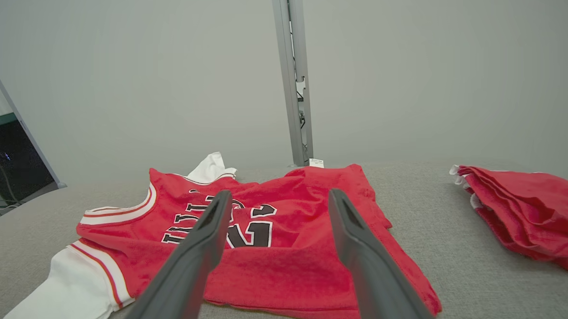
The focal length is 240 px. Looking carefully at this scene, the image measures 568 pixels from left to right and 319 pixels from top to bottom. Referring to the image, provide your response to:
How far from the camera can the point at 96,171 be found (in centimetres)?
87.4

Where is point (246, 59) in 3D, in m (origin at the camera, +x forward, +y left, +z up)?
(0.650, 0.103, 0.276)

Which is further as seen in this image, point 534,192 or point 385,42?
point 385,42

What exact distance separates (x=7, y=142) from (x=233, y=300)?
5.215ft

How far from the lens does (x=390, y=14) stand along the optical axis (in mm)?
566

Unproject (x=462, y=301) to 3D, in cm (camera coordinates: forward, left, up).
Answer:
(19.6, -14.7, -11.7)

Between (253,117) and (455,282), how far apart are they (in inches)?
23.98

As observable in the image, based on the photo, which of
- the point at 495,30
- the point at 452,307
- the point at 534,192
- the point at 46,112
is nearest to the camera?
the point at 452,307

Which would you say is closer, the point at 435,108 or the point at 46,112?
the point at 435,108

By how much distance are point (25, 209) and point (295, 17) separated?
2.580 ft

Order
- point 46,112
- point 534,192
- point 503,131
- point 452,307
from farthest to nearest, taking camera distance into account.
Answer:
1. point 46,112
2. point 503,131
3. point 534,192
4. point 452,307

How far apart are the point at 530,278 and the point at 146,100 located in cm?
88.4

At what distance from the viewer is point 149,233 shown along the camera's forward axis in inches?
12.14

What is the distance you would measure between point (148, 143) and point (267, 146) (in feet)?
1.355

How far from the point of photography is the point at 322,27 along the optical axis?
602 millimetres

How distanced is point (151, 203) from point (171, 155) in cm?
48.4

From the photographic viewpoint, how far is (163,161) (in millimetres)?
819

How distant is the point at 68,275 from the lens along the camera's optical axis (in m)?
0.257

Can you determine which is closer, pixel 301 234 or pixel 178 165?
pixel 301 234

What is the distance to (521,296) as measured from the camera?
19.3 centimetres

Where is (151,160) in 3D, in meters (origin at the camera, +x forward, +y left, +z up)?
(0.823, 0.467, -0.003)

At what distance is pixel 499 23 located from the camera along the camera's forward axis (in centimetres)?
53.2

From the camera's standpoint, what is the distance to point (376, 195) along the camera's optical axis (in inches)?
13.48
